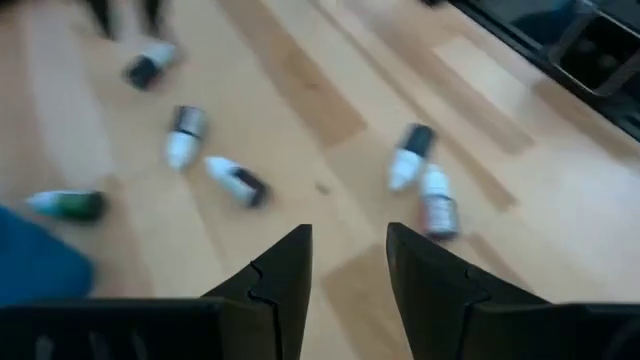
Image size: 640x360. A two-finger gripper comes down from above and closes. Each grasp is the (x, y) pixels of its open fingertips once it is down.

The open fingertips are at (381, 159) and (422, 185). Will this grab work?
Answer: No

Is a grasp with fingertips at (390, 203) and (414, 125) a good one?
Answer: Yes

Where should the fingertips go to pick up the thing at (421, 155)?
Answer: [[384, 217], [430, 117]]

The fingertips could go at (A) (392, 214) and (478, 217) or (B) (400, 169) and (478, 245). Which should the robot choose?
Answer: A

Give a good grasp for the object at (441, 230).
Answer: [[401, 207], [467, 213]]

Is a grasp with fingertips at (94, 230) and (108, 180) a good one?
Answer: No

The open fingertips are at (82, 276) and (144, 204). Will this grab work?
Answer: No

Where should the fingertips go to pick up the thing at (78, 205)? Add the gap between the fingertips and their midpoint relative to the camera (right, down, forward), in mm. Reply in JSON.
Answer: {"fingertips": [[62, 237], [79, 184]], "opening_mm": 39, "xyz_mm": [-171, 18, 219]}

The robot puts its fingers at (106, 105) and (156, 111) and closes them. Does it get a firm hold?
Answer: No

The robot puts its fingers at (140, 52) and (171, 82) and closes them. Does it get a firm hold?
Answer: Yes

